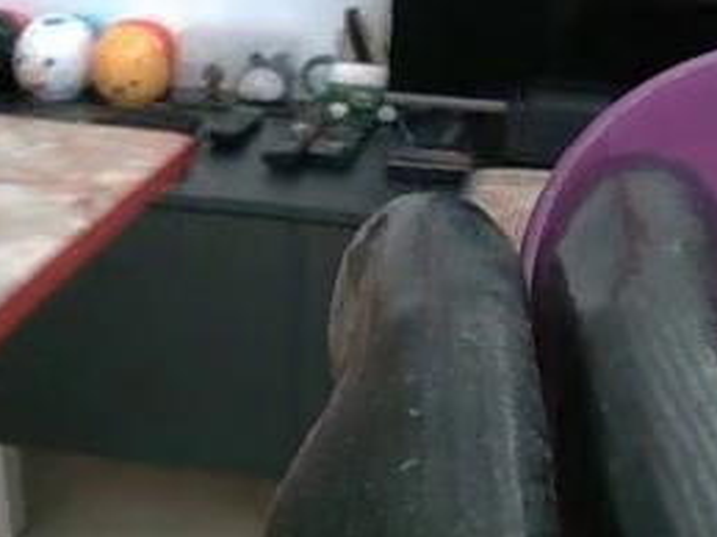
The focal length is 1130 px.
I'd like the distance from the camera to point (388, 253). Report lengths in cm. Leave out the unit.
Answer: 9.0
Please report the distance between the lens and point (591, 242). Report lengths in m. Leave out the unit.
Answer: 0.090
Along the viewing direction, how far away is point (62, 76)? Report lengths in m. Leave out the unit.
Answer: 1.503
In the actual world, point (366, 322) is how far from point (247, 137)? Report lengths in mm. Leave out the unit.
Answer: 1323
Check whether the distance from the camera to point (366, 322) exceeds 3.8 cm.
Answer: yes
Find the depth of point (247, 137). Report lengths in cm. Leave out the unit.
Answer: 138.8
